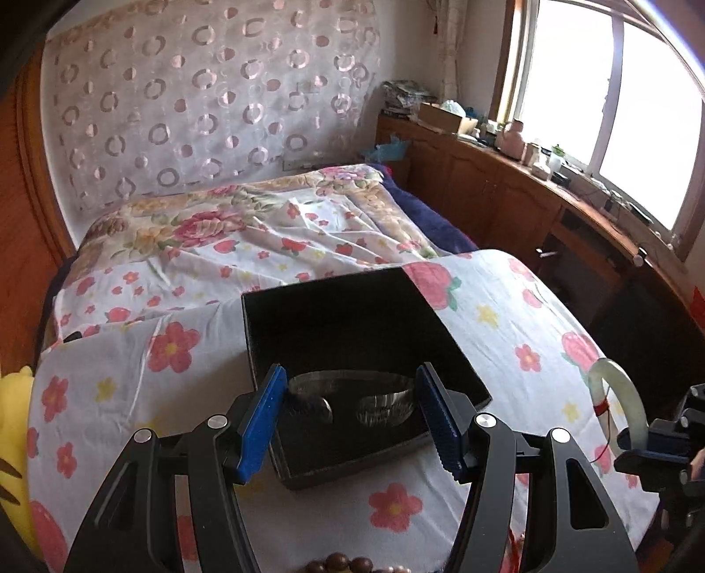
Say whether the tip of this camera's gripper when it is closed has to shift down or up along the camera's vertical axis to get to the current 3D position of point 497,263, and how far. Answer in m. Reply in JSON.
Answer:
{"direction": "up", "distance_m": 0.087}

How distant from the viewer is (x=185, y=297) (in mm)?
590

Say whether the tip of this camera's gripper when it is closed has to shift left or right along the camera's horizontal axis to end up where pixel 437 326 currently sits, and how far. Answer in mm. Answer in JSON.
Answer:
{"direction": "right", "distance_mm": 58}

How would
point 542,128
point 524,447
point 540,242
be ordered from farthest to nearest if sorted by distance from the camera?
1. point 542,128
2. point 540,242
3. point 524,447

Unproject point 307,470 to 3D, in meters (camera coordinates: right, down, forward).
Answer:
(-0.029, 0.111, 0.150)

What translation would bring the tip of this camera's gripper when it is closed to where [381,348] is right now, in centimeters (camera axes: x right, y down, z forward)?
(2.4, 0.5, 9.1)

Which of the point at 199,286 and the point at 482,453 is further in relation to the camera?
the point at 199,286

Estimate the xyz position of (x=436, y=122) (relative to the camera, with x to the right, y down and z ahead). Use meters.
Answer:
(0.528, -1.113, 1.382)

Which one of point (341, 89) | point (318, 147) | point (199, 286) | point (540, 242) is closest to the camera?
point (199, 286)

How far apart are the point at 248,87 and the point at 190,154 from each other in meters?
0.577

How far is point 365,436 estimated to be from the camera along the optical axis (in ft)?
0.558

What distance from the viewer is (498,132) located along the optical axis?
1256 mm

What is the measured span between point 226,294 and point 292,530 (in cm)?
57.3

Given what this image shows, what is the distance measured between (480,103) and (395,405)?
6.847 feet

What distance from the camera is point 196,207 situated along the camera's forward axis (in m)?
0.911

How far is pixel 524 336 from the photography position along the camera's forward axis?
0.253 metres

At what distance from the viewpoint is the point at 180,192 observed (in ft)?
4.895

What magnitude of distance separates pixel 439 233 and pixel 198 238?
0.833 meters

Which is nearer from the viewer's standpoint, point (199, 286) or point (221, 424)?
point (221, 424)

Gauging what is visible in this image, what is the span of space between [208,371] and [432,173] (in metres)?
1.703

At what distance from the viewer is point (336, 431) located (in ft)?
0.562

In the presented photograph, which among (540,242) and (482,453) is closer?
(482,453)

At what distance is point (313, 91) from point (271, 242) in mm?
1413

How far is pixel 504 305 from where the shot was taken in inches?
11.24

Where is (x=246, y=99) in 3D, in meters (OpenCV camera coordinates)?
(-0.678, -1.283, 1.286)

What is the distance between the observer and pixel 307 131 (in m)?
1.628

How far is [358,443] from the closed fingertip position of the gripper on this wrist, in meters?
0.073
